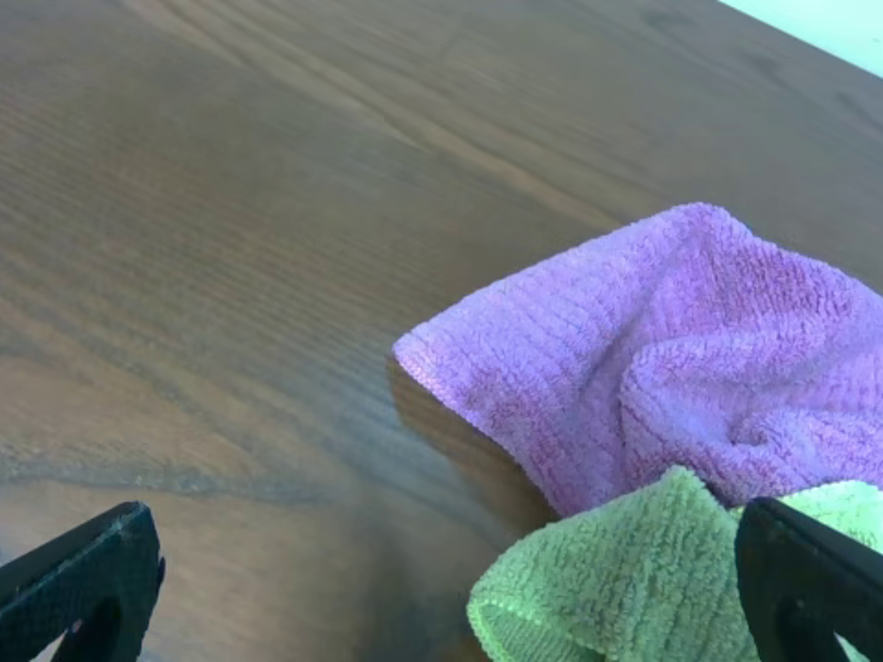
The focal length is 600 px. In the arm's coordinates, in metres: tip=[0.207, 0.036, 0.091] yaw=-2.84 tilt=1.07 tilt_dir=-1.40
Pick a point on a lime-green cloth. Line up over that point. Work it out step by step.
Lime-green cloth: at (613, 587)
Spot straight below the gripper: (353, 642)
Error right in the image ≈ 0.054 m
Error up in the image ≈ 0.006 m
Image right, in the arm's axes = (cos(yaw), sin(yaw)) = (cos(-2.84), sin(-2.84)) = (-0.955, -0.297)
Image up, in the arm's axes = (-sin(yaw), cos(yaw)) = (0.297, -0.955)
Move = error right · image right + error up · image up = 0.054 · (-0.955, -0.297) + 0.006 · (0.297, -0.955) = (-0.050, -0.022) m
New position = tip + move = (0.207, 0.036) + (-0.050, -0.022) = (0.157, 0.014) m
Distance to move = √((-0.050)² + (-0.022)²) = 0.055 m
Lined up to begin with (within 0.02 m)? 0.055 ≥ 0.02, so no
